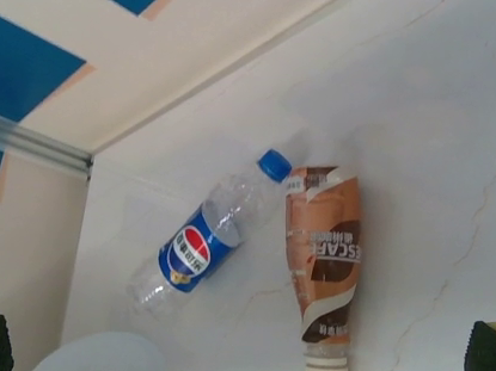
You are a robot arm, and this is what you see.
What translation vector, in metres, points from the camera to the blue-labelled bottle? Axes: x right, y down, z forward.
0.009, 0.030, 0.457

